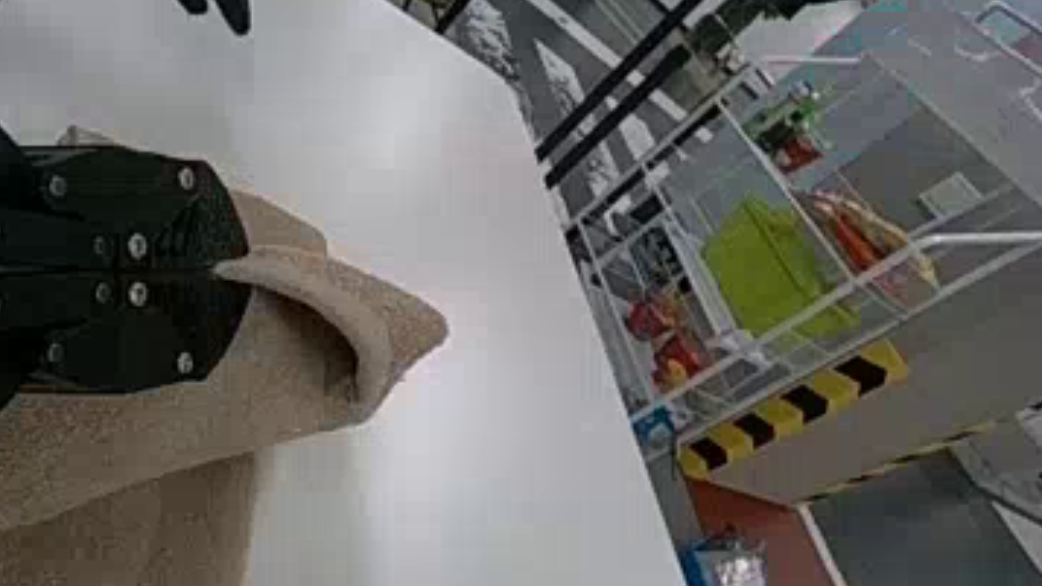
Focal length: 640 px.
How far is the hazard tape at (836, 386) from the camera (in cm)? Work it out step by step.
Physical size: about 79.2 cm
Edges: (685, 466), (897, 356)
Apparent size = sqrt((897 - 685)^2 + (466 - 356)^2) = 239 px
Distance from the camera = focal length * physical size / apparent size = 640 * 79.2 / 239 = 212.1 cm
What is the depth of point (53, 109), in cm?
40.7
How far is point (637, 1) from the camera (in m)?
8.608
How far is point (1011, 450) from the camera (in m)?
5.265
